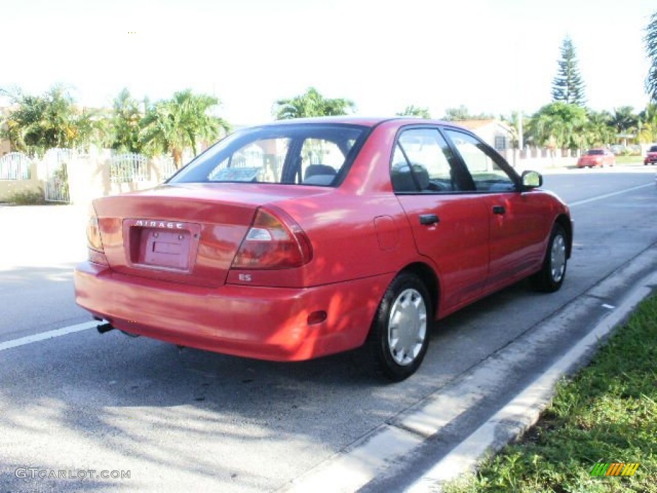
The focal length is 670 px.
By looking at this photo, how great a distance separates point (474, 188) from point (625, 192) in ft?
57.3

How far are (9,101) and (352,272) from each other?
2640 centimetres

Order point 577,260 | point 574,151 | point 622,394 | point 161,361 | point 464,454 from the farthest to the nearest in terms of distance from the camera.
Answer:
point 574,151 > point 577,260 > point 161,361 > point 622,394 > point 464,454

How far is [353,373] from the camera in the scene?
14.3 ft

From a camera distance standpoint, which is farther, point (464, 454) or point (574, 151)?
point (574, 151)

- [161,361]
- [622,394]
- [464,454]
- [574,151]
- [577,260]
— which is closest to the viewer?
[464,454]

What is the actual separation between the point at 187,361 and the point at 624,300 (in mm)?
4059

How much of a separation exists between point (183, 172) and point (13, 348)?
70.9 inches

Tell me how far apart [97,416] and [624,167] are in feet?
161

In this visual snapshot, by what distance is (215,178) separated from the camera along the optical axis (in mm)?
4402

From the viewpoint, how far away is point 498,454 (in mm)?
3197

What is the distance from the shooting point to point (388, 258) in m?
3.90

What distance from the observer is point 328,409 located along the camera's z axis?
380 cm

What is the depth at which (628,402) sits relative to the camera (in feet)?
11.9

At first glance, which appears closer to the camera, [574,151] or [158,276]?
[158,276]

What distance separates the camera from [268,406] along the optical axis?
152 inches

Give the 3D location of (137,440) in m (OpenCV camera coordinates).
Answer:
(-0.97, 0.99, 3.42)

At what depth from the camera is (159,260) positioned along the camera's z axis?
3760mm

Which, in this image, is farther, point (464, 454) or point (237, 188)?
point (237, 188)

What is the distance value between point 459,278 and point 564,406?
1.27 metres

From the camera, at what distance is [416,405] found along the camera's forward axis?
3.87 metres

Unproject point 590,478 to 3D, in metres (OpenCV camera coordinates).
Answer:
(1.11, 0.99, 2.86)

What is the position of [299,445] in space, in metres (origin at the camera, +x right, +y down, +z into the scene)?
(-0.15, 1.00, 3.37)
